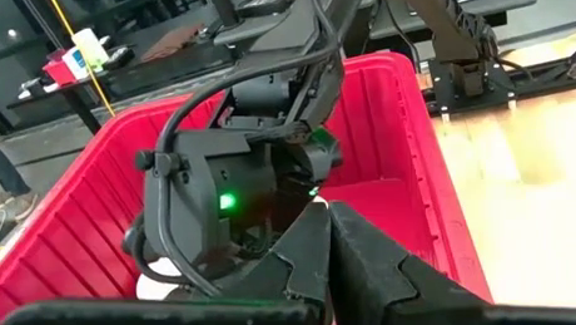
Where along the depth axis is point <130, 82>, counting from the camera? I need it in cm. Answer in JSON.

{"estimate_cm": 403}

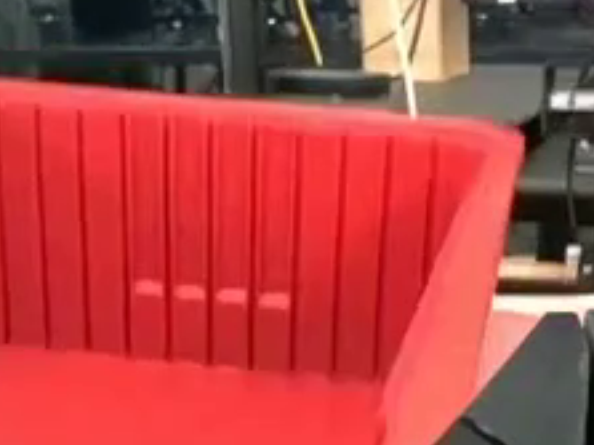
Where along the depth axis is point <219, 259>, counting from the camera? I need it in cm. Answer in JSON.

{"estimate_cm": 68}

